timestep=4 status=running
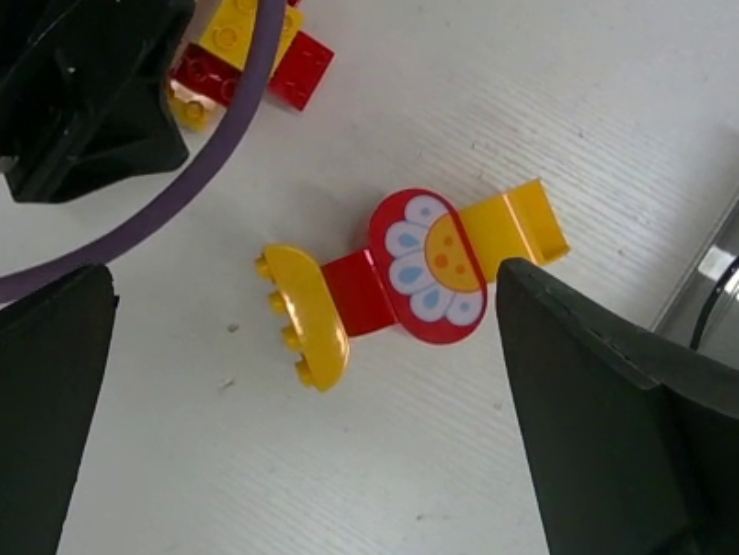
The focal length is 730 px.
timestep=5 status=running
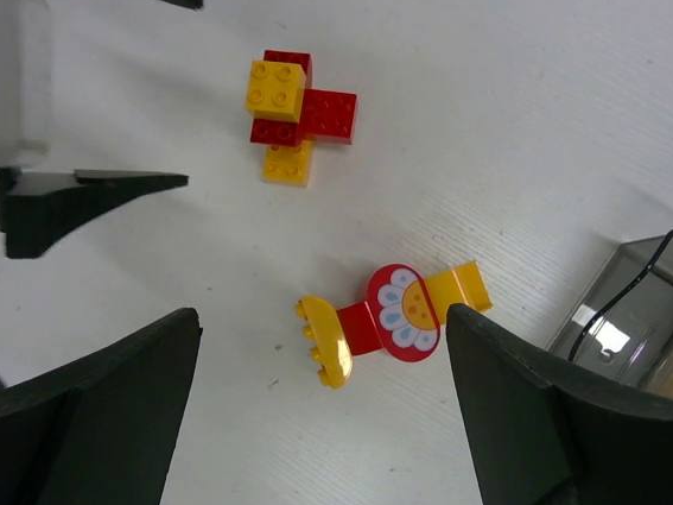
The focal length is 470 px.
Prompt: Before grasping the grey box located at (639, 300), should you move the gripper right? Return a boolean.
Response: true

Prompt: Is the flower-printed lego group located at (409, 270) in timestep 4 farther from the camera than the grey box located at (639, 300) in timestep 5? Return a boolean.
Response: false

